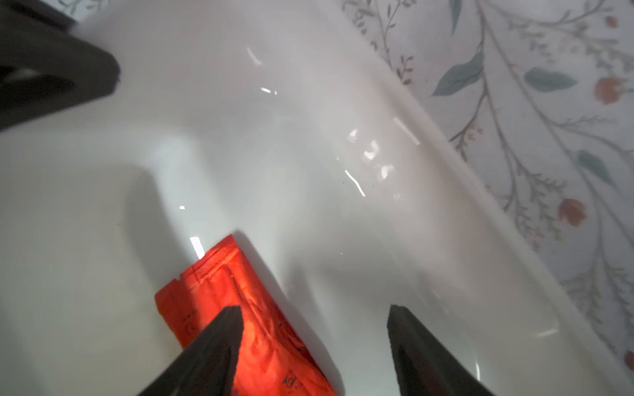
viewer distance to the surface at column 317, row 336: 125 mm
dist the surface at column 163, row 298 to the surface at column 317, row 336: 89 mm
depth at the surface at column 555, row 198: 132 mm
the surface at column 248, row 132 range from camera: 136 mm
the surface at column 440, row 125 observed depth: 138 mm
viewer distance to the surface at column 536, row 163: 134 mm
range to the surface at column 163, row 298: 124 mm
